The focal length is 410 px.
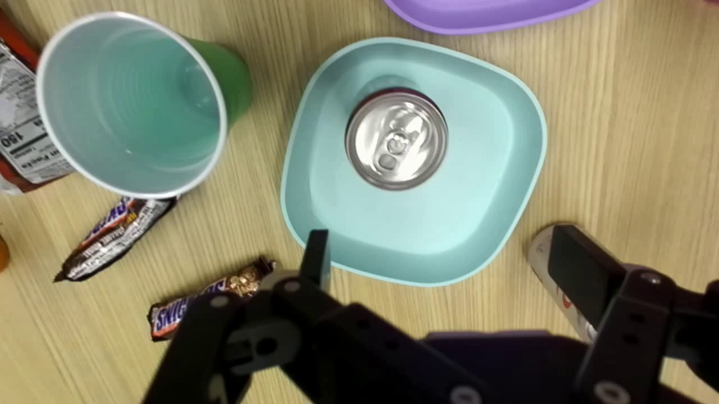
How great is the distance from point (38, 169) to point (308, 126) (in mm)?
189

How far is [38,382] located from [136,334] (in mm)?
132

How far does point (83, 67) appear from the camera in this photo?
21.5 centimetres

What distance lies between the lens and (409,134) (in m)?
0.217

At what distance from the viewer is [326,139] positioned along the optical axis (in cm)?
32.6

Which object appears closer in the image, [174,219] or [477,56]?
[477,56]

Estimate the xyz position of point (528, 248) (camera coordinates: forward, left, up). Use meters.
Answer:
(0.367, -0.148, -0.046)

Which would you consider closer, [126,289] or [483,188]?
[483,188]

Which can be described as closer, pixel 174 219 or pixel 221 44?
pixel 221 44

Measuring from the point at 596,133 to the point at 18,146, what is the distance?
41.6 centimetres

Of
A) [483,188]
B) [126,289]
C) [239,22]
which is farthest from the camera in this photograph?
[126,289]

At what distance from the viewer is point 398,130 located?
21.7 cm

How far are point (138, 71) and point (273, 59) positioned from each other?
92mm

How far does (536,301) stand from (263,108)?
303 millimetres

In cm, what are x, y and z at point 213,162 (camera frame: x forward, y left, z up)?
(21.2, 7.7, 1.8)

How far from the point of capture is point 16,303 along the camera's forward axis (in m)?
0.391

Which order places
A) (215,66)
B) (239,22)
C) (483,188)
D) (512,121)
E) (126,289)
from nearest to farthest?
(215,66) → (239,22) → (512,121) → (483,188) → (126,289)

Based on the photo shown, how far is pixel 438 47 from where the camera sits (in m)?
0.275

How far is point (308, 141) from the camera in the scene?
0.320 meters

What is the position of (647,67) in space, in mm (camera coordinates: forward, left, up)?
(307, -213, 97)

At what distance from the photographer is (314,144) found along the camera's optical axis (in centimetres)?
32.7

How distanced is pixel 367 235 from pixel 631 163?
226mm

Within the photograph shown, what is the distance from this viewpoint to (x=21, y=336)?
1.332ft
